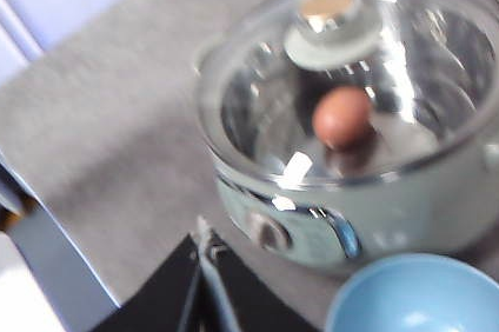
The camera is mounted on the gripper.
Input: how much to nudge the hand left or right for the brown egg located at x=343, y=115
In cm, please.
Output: Right: 11.7 cm
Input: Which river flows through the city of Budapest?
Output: The Danube
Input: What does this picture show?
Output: A pale green pot with a clear lid and a brown egg inside sits on a grey surface, with part of a blue bowl beside it and a dark gripper at the bottom edge.
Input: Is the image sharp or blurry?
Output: The image is rather blurry.
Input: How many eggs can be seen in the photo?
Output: Just one
